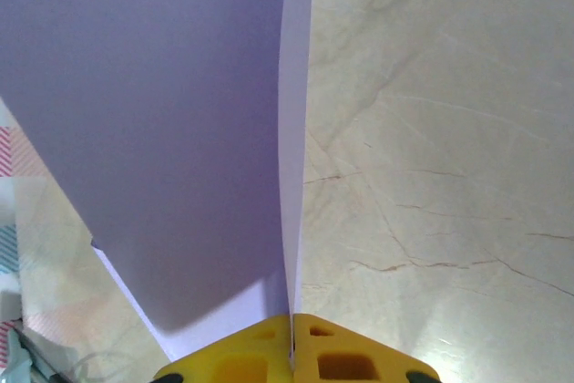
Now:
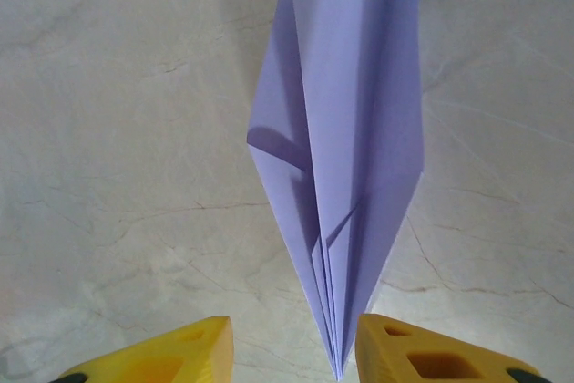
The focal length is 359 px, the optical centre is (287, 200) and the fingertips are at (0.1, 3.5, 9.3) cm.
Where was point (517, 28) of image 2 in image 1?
[445, 27]
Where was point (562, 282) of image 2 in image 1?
[513, 249]
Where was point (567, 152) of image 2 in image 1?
[500, 126]
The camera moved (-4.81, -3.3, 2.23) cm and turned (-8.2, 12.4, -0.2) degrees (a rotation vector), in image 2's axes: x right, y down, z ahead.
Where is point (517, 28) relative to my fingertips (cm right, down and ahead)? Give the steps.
Same point in image 1: (445, 27)
Lens distortion: small
Without the rotation = (445, 27) rotated by (8.2, -12.4, 0.2) degrees = (368, -26)
Shift in x = 368 - 517 = -149 px
Pixels from centre = 368 - 287 = 81 px
Depth = (focal length * move right - pixels from centre * move ahead) / shift = (359 * (-4.81) - 81 * 2.23) / (-149) = (-1726.79 - 180.63) / (-149) = -1907.42 / (-149) = 12.8 cm
Right of the camera = (x - centre x) * depth / focal length = (517 - 287) * 12.8 / 359 = 8.2 cm
Down from the camera = (y - centre y) * depth / focal length = (28 - 200) * 12.8 / 359 = -6.1 cm
From the fingertips = (right, down, depth) - fingertips = (8.2, -6.1, 12.8) - (0.1, 3.5, 9.3) = (8.1, -9.6, 3.5) cm
Between the fingers? no
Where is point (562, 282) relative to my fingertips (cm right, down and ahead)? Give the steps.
Same point in image 1: (513, 249)
Lens distortion: small
Without the rotation = (513, 249) rotated by (8.2, -12.4, 0.2) degrees = (415, 195)
Shift in x = 415 - 562 = -147 px
Pixels from centre = 415 - 287 = 128 px
Depth = (focal length * move right - pixels from centre * move ahead) / shift = (359 * (-4.81) - 128 * 2.23) / (-147) = (-1726.79 - 285.44) / (-147) = -2012.23 / (-147) = 13.7 cm
Right of the camera = (x - centre x) * depth / focal length = (562 - 287) * 13.7 / 359 = 10.5 cm
Down from the camera = (y - centre y) * depth / focal length = (282 - 200) * 13.7 / 359 = 3.1 cm
From the fingertips = (right, down, depth) - fingertips = (10.5, 3.1, 13.7) - (0.1, 3.5, 9.3) = (10.4, -0.4, 4.4) cm
Between the fingers? no
